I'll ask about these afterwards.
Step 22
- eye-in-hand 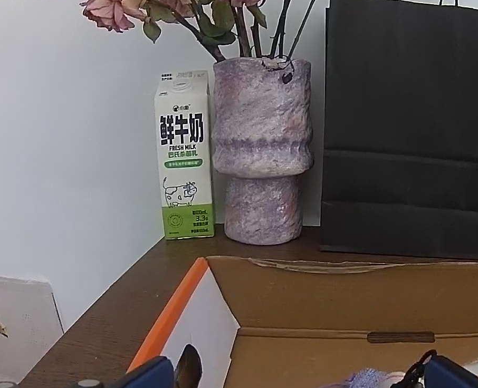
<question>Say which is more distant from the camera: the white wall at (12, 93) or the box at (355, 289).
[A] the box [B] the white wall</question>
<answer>[B] the white wall</answer>
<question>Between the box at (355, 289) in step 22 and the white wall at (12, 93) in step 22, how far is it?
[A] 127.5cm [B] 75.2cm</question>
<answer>[B] 75.2cm</answer>
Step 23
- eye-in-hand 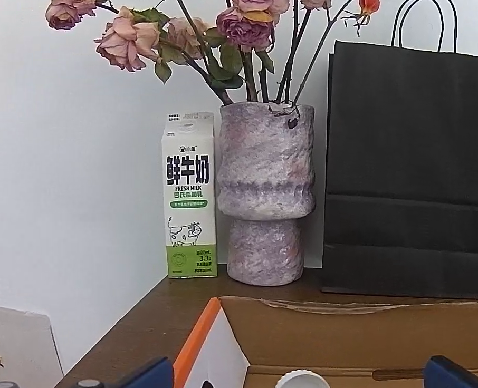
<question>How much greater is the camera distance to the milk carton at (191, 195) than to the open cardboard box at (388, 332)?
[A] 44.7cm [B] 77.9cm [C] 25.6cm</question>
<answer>[C] 25.6cm</answer>
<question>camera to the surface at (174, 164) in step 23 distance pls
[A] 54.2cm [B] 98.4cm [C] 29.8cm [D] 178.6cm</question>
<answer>[A] 54.2cm</answer>
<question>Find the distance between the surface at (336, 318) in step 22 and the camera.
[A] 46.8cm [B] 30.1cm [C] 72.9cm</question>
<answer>[B] 30.1cm</answer>
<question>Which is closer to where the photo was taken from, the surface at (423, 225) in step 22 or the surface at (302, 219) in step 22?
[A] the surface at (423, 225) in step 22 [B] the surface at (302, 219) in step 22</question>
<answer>[A] the surface at (423, 225) in step 22</answer>
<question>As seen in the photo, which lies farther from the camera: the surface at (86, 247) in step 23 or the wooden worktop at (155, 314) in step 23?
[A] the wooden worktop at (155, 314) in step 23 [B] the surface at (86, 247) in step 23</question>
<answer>[B] the surface at (86, 247) in step 23</answer>
